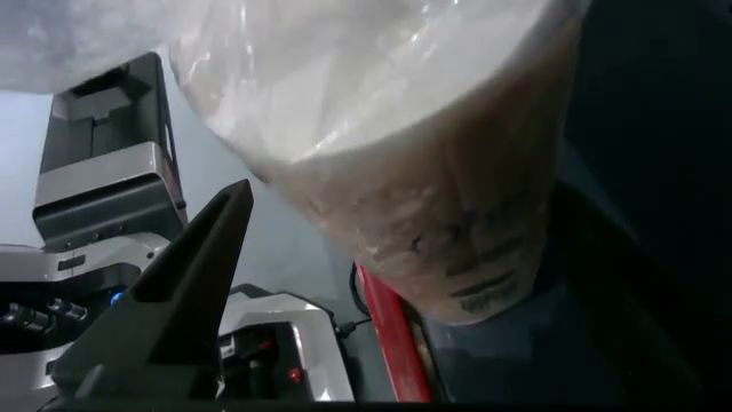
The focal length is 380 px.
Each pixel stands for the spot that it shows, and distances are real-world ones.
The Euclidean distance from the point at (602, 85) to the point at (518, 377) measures 8.1 inches.
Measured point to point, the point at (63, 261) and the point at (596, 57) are 20.0 inches apart.
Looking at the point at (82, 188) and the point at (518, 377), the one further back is the point at (82, 188).
